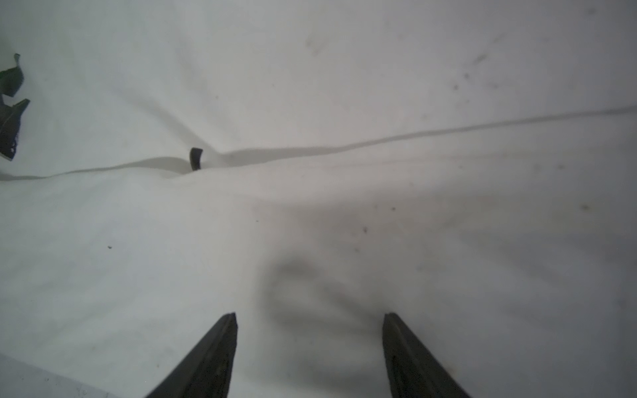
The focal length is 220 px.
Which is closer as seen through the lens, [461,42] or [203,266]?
[461,42]

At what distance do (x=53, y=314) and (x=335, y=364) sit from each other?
21.1 cm

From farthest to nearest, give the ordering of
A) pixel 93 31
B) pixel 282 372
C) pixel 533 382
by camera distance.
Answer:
pixel 93 31 > pixel 282 372 > pixel 533 382

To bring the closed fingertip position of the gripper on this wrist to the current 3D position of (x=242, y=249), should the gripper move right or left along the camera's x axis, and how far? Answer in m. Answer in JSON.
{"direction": "left", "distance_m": 0.036}

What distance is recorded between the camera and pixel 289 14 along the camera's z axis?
0.121 metres

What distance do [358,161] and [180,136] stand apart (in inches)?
4.30

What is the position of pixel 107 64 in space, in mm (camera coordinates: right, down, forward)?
(-147, -90, 162)

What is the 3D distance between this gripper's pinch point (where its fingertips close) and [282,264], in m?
0.031

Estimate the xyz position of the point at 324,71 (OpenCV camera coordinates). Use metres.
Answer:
(0.008, -0.060, 0.113)

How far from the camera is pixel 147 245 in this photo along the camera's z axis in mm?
141

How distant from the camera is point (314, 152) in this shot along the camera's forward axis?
4.44 inches

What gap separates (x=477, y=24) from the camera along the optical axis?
0.311ft

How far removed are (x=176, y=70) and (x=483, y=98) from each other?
0.168m

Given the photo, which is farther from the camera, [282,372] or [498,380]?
[282,372]

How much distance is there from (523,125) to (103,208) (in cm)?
24.0

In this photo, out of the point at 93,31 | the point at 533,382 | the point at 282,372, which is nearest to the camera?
the point at 533,382

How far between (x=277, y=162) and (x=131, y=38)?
14.2 centimetres

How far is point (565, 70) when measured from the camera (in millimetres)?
86

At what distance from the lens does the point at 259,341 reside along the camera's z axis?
11.7 cm

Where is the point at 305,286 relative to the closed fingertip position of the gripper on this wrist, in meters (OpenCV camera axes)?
(-0.001, -0.009, 0.018)

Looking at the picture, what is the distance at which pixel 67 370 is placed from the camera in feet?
0.516

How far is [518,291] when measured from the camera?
0.087 m

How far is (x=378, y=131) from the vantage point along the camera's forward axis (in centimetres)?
10.4

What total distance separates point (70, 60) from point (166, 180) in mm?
139

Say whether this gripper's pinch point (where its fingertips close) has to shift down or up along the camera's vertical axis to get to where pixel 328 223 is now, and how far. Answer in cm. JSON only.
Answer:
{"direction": "up", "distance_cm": 3.8}

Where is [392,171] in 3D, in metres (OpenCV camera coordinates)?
(0.038, -0.011, 0.102)
